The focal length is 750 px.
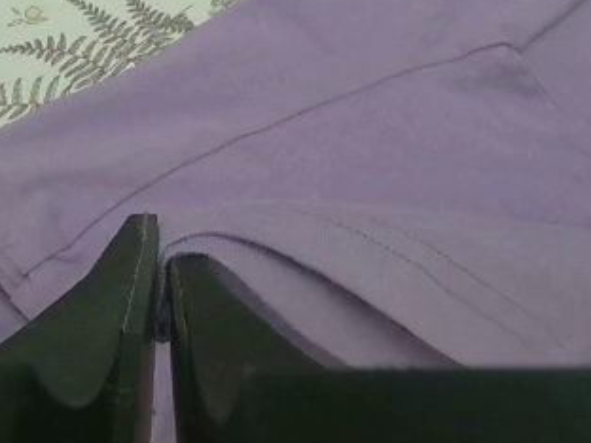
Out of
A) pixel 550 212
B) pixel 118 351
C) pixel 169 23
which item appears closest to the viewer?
pixel 118 351

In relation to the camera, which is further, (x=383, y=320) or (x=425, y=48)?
(x=425, y=48)

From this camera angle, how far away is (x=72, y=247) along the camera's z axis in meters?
0.283

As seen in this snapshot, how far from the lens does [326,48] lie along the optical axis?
324 mm

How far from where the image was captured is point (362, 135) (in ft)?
1.036

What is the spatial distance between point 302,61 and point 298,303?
0.342 ft

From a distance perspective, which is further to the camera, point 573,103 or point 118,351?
point 573,103

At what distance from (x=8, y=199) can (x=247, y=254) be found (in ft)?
0.316

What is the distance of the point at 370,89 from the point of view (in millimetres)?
322

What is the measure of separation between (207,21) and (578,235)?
0.571 ft

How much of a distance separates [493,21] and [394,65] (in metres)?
0.050

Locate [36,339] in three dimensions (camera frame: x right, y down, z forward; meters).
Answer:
(-0.029, 0.014, 0.083)

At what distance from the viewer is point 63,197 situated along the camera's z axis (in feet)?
0.941

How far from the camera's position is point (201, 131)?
307 millimetres

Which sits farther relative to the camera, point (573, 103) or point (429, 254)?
point (573, 103)

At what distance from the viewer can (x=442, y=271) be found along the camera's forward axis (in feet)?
0.950

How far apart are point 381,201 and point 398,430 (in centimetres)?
27.6

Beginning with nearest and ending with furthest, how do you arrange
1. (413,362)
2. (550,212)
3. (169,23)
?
(413,362)
(550,212)
(169,23)

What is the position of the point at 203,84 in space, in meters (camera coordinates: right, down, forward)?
(-0.039, -0.059, 0.314)

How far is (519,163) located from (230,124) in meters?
0.118

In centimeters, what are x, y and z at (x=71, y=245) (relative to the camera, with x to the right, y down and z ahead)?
(-8.7, 1.0, 28.3)

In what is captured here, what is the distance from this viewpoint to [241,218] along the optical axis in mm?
291

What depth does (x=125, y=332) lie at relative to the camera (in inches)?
3.42
